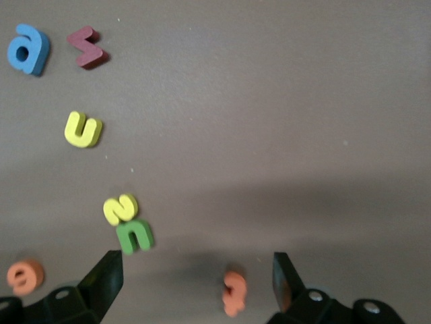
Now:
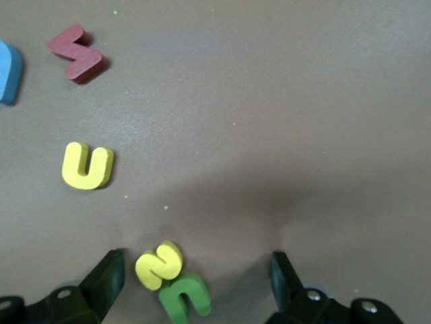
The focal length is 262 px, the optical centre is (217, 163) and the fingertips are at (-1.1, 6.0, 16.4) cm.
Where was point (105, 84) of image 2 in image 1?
[104, 72]
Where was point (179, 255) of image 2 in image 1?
[134, 205]
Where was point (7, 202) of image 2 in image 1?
[27, 145]
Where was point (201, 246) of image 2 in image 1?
[152, 202]
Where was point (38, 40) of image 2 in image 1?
[62, 32]
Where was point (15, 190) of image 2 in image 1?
[33, 137]
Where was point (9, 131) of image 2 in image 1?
[34, 95]
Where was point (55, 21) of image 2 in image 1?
[76, 19]
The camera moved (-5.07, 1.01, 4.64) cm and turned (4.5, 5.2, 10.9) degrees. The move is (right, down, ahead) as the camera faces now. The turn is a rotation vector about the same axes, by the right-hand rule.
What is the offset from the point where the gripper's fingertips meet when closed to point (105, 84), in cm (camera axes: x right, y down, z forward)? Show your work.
Same point in image 1: (104, 72)
Lens distortion: small
With the camera's turn undone = (104, 72) rotated by (-4.5, -5.2, -10.9) degrees = (64, 116)
Disparity in x = 64 - 105 = -41 px
Pixels from centre = 64 - 217 = -153 px
Depth = (focal length · move right - pixels from centre · move ahead) / disparity = (262 · (-5.07) - (-153) · 4.64) / (-41) = (-1328.34 - (-709.92)) / (-41) = -618.42 / (-41) = 15.1 cm
Right of the camera = (x - centre x) · depth / focal length = (105 - 217) · 15.1 / 262 = -6.5 cm
Down from the camera = (y - centre y) · depth / focal length = (84 - 163) · 15.1 / 262 = -4.6 cm
From the fingertips = (right, down, depth) - fingertips = (-6.5, -4.6, 15.1) - (-1.1, 6.0, 16.4) = (-5.4, -10.6, -1.3) cm
Would closing now pinch that exact spot? no
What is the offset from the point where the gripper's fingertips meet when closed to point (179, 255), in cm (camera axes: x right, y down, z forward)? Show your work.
Same point in image 1: (134, 205)
Lens distortion: small
With the camera's turn undone = (134, 205) rotated by (-4.5, -5.2, -10.9) degrees = (117, 246)
Disparity in x = 117 - 179 = -62 px
Pixels from centre = 117 - 217 = -100 px
Depth = (focal length · move right - pixels from centre · move ahead) / disparity = (262 · (-5.07) - (-100) · 4.64) / (-62) = (-1328.34 - (-464)) / (-62) = -864.34 / (-62) = 13.9 cm
Right of the camera = (x - centre x) · depth / focal length = (179 - 217) · 13.9 / 262 = -2.0 cm
Down from the camera = (y - centre y) · depth / focal length = (255 - 163) · 13.9 / 262 = 4.9 cm
From the fingertips = (right, down, depth) - fingertips = (-2.0, 4.9, 13.9) - (-1.1, 6.0, 16.4) = (-0.9, -1.1, -2.5) cm
Would closing now pinch that exact spot? maybe
